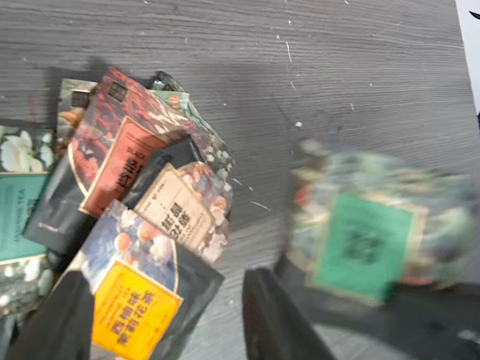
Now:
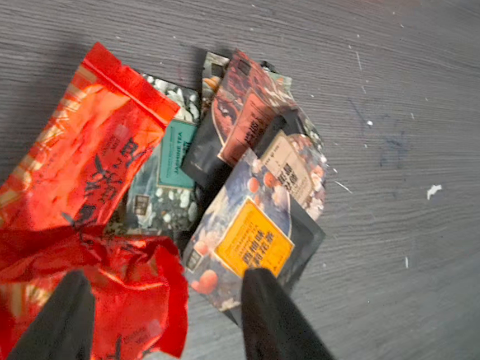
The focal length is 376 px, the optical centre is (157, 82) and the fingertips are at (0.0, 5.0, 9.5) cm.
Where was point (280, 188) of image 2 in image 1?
[162, 237]
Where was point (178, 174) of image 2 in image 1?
[19, 243]
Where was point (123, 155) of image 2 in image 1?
out of view
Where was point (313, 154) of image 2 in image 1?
[214, 184]
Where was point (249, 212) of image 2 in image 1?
[118, 275]
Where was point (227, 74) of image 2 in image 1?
[93, 104]
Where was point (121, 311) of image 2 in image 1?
out of view
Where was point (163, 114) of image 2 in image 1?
out of view
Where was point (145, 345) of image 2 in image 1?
out of view
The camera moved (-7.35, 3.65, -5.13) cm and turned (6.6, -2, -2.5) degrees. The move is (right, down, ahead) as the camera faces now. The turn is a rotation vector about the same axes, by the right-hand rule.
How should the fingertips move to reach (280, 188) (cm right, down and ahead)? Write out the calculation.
Same point in image 1: (162, 237)
Lens distortion: small
Without the rotation = (162, 237) rotated by (-6.6, 2, 2.5) degrees = (168, 291)
Shift in x = 168 − 280 = -112 px
Pixels from centre = 168 − 157 = 11 px
Depth = (focal length × move right − pixels from centre × move ahead) ÷ shift = (376 × (-7.35) − 11 × (-5.13)) ÷ (-112) = (-2763.6 − (-56.43)) ÷ (-112) = -2707.17 ÷ (-112) = 24.2 cm
Right of the camera ≈ 7.9 cm
Down from the camera ≈ 6.3 cm
From the fingertips = (right, down, depth) − fingertips = (7.9, 6.3, 24.2) − (0.0, 5.0, 9.5) = (7.9, 1.3, 14.7) cm
Between the fingers? no
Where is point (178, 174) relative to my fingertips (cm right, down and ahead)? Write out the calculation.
Same point in image 1: (19, 243)
Lens distortion: small
Without the rotation = (19, 243) rotated by (-6.6, 2, 2.5) degrees = (18, 288)
Shift in x = 18 − 178 = -160 px
Pixels from centre = 18 − 157 = -139 px
Depth = (focal length × move right − pixels from centre × move ahead) ÷ shift = (376 × (-7.35) − (-139) × (-5.13)) ÷ (-160) = (-2763.6 − 713.07) ÷ (-160) = -3476.67 ÷ (-160) = 21.7 cm
Right of the camera ≈ 1.2 cm
Down from the camera ≈ 5.0 cm
From the fingertips = (right, down, depth) − fingertips = (1.2, 5.0, 21.7) − (0.0, 5.0, 9.5) = (1.2, 0.0, 12.2) cm
Between the fingers? no
